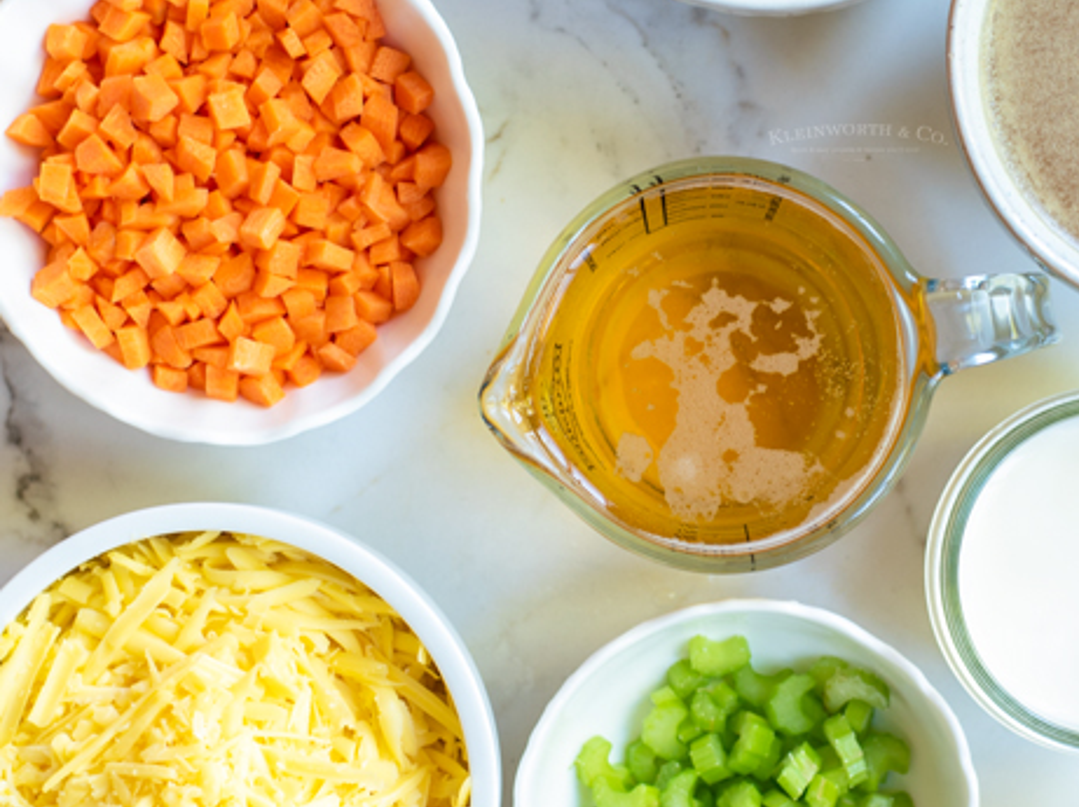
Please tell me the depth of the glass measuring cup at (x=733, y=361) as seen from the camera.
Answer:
The depth is 52.8 centimeters.
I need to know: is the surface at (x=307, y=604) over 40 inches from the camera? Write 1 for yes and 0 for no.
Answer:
0
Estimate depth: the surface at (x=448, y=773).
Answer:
I'd estimate 53.7 centimeters.
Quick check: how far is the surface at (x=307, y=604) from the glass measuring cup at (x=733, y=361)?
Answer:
They're about 13.1 centimeters apart.
